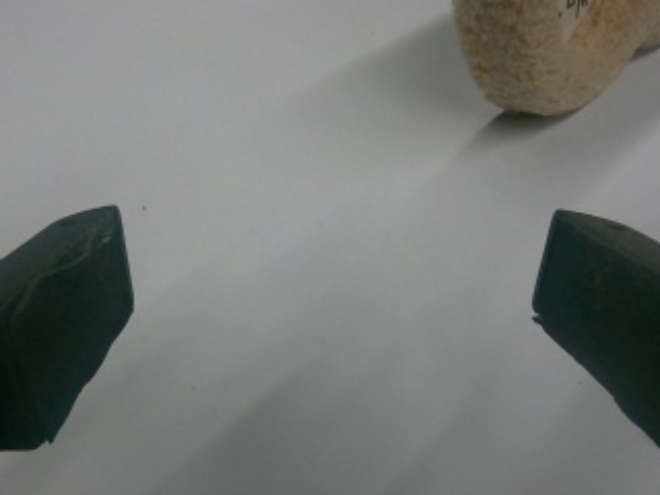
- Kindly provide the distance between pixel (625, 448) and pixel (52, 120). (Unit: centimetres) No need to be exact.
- 25 cm
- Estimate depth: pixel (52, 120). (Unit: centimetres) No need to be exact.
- 21 cm
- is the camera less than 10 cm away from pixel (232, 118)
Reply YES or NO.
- NO
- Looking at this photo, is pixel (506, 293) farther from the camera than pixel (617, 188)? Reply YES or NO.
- NO
